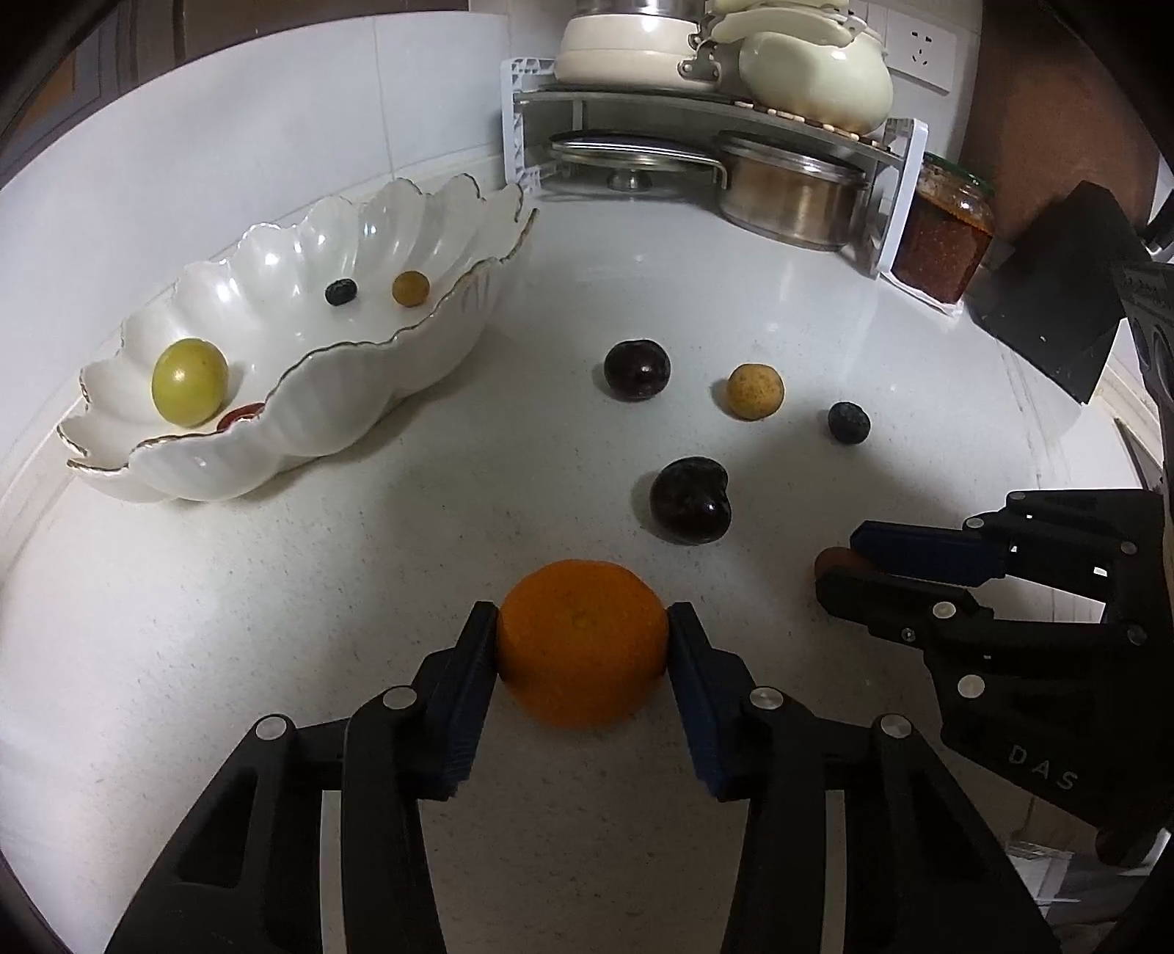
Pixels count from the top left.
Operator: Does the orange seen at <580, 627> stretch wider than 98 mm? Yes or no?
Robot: no
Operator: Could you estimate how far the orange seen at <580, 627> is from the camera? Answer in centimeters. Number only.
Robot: 9.9
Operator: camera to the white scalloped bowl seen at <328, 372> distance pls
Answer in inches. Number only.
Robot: 4.4
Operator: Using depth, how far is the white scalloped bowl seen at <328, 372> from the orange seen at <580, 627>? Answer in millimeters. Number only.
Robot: 99
